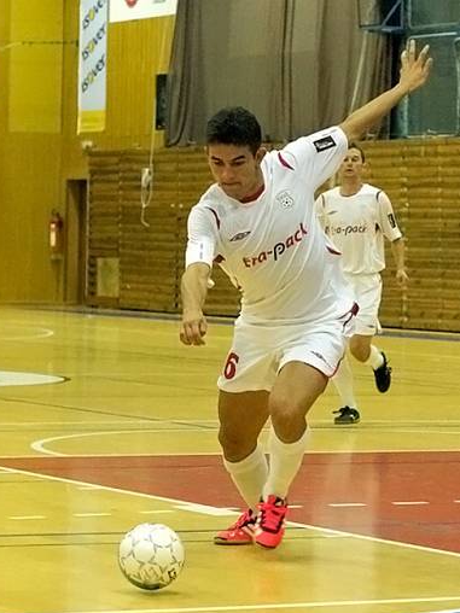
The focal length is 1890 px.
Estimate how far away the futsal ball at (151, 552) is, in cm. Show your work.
Endpoints: (151, 523), (151, 590)
Actual size: about 26.4 cm
Size in the image = 590 - 523 = 67 px
Distance = focal length * actual size / size in the image = 1890 * 26.4 / 67 = 744.7 cm
